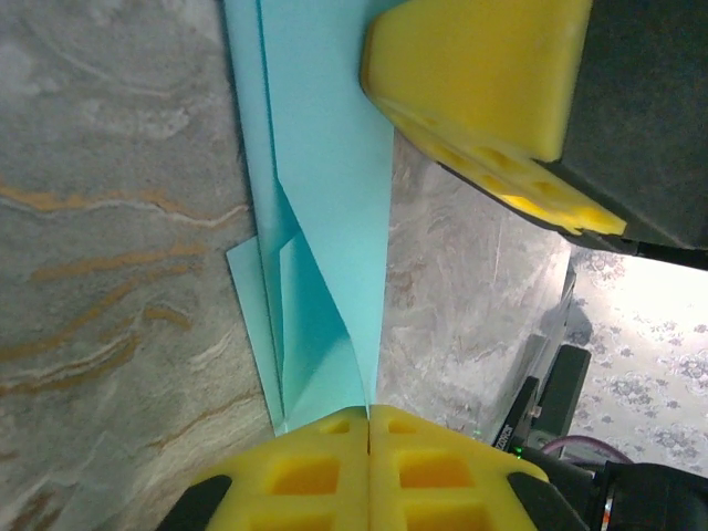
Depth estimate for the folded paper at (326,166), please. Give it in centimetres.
8.2 centimetres
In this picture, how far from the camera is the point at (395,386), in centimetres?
13.9 centimetres
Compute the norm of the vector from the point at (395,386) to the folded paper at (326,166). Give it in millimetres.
83 millimetres
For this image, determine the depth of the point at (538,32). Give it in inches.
2.5 inches
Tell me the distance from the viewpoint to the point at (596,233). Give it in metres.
0.103 metres
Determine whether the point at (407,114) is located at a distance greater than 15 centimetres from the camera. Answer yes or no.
No
